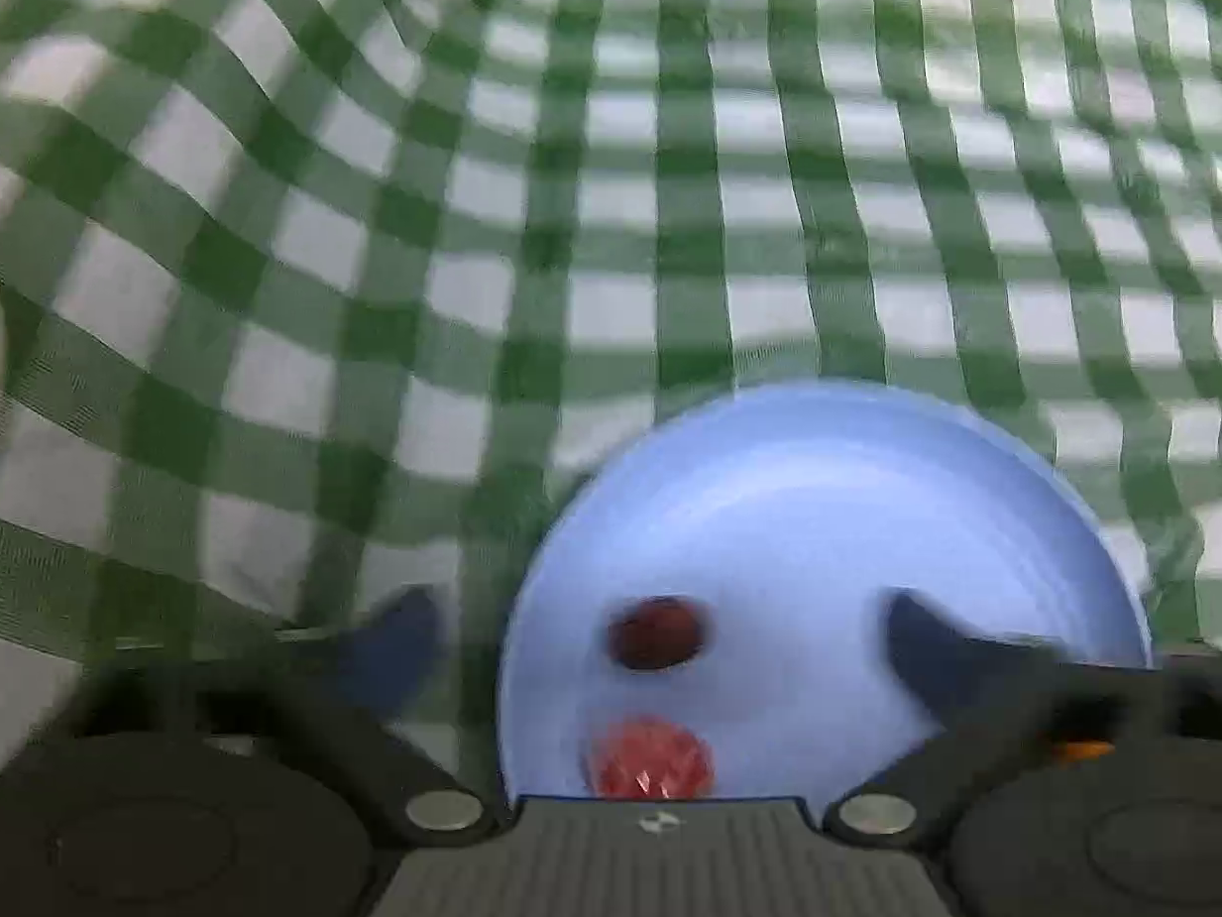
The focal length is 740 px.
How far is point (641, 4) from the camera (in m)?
0.366
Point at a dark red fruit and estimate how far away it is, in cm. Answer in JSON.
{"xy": [656, 633], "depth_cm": 19.6}
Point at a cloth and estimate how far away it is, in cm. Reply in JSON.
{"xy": [688, 151], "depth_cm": 32.3}
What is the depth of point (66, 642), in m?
0.119
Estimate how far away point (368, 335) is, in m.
0.233
